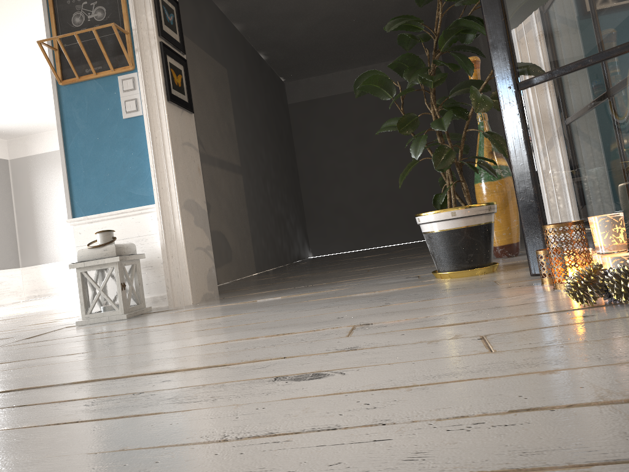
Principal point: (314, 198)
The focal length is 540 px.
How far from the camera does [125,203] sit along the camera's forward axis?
10.4 ft

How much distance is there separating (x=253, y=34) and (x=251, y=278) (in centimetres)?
352

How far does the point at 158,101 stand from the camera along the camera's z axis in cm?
314

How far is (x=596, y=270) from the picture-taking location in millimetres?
1229

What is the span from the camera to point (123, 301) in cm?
280

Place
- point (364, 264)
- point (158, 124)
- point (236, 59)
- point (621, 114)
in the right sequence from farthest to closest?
1. point (236, 59)
2. point (364, 264)
3. point (158, 124)
4. point (621, 114)

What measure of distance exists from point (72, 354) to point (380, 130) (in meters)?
1.65

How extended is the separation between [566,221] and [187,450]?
1.47 metres

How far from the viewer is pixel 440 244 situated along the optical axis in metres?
2.33

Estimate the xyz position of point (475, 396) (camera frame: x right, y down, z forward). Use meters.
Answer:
(0.22, 0.27, 0.74)

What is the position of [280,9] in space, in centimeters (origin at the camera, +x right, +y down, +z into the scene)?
(-40, -223, 639)

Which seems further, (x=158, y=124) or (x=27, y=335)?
(x=158, y=124)

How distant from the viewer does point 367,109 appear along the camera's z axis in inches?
355

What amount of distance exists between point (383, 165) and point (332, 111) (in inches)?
49.3

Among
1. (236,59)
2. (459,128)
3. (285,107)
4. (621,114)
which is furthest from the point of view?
(285,107)

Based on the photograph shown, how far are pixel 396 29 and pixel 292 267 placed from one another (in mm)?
3857

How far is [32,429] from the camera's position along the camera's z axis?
93 centimetres

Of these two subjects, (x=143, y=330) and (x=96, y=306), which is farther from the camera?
(x=96, y=306)

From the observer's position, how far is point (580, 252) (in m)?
1.49

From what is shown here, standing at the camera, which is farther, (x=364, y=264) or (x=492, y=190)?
(x=364, y=264)

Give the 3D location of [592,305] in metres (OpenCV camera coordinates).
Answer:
(0.63, 0.24, 1.23)

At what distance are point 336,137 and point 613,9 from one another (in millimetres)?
7509

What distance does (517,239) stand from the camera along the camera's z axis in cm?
290
